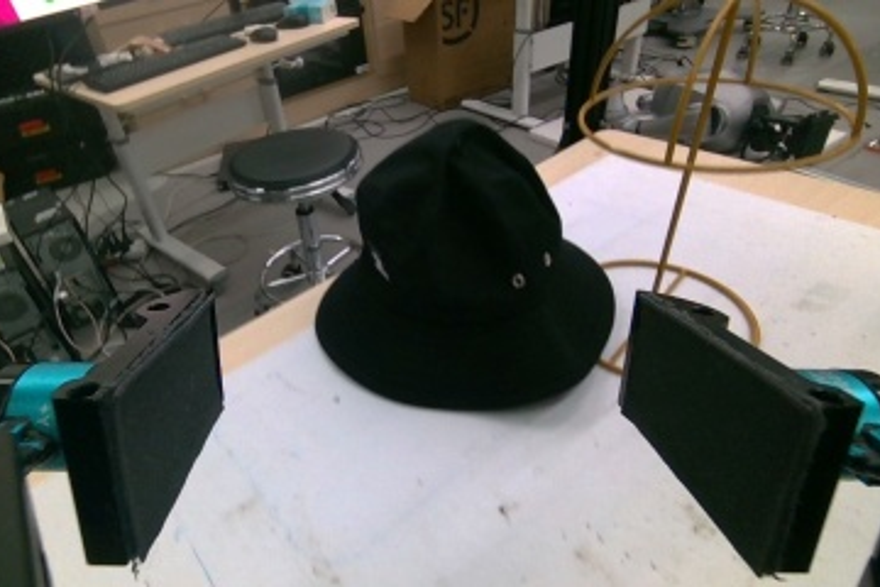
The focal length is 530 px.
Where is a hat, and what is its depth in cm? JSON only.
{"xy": [455, 267], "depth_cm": 38.8}
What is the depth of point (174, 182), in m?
2.369
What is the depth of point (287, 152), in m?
1.250
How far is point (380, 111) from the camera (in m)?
2.734
